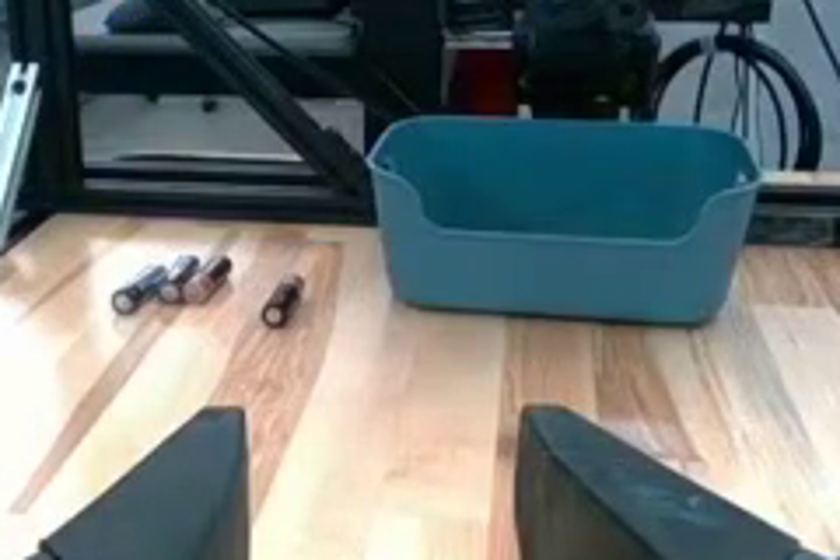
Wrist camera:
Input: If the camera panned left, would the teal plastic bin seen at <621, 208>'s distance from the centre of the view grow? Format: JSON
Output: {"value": "yes"}
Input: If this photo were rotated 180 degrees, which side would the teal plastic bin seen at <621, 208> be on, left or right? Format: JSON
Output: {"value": "left"}
